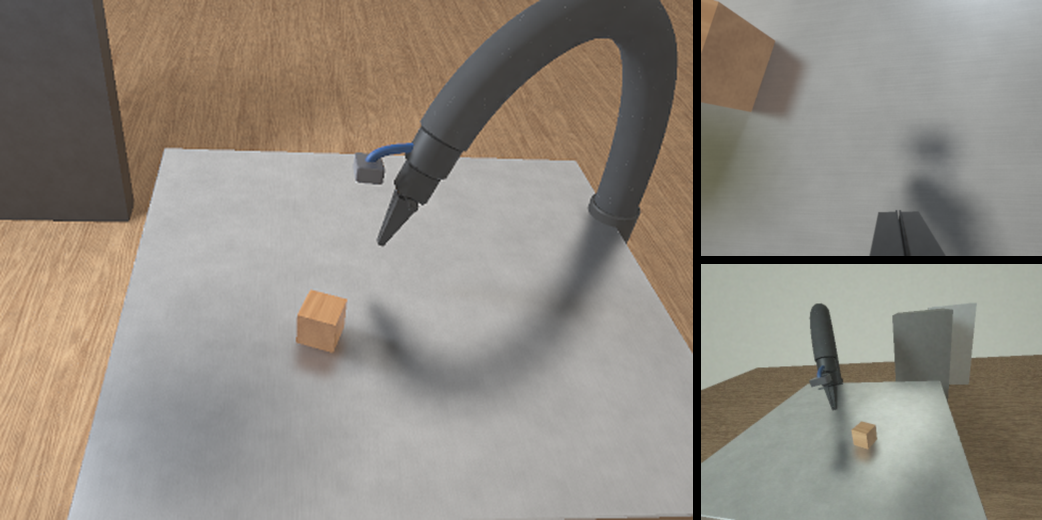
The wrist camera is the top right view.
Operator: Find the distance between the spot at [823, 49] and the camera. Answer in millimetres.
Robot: Depth: 189 mm.
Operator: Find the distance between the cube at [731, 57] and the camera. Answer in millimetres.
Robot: Depth: 164 mm.
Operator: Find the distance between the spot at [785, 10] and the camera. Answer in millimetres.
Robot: Depth: 197 mm.
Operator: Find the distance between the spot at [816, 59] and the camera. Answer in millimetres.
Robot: Depth: 190 mm.
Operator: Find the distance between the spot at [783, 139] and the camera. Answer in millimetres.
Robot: Depth: 191 mm.
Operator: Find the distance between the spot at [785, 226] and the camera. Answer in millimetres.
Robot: Depth: 186 mm.
